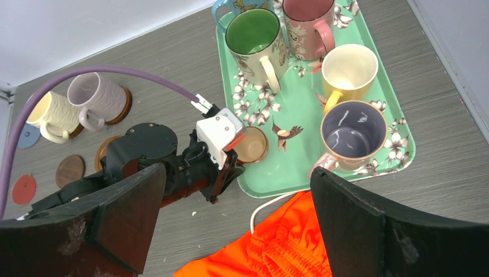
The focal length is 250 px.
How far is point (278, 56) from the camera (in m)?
0.461
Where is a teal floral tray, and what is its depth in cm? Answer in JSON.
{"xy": [286, 111], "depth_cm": 49.9}
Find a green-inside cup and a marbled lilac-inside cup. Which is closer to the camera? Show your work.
Green-inside cup: pixel (254, 28), depth ≈ 48.7 cm
Marbled lilac-inside cup: pixel (353, 128), depth ≈ 43.0 cm
Comparison: 43.0 < 48.7
Answer: marbled lilac-inside cup
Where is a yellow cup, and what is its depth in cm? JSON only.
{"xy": [350, 63], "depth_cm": 41.4}
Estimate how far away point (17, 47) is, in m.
0.696
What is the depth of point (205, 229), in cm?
48.3
